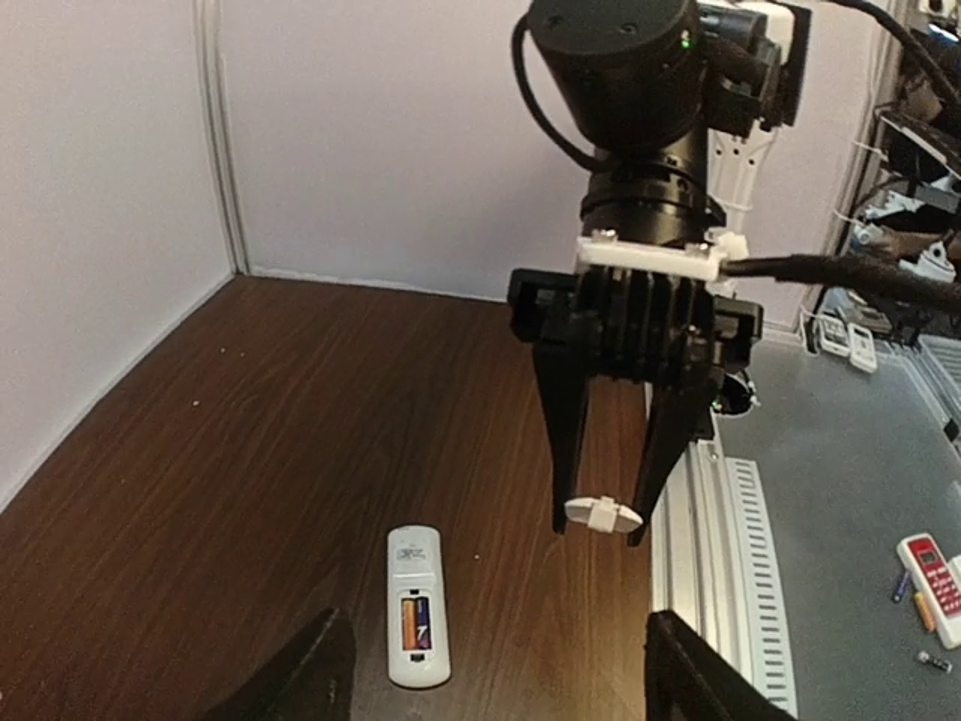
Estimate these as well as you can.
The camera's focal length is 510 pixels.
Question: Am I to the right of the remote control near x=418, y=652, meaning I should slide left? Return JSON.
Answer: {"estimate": true}

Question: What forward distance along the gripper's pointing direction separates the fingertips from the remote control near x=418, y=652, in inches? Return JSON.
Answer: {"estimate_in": 6.0}

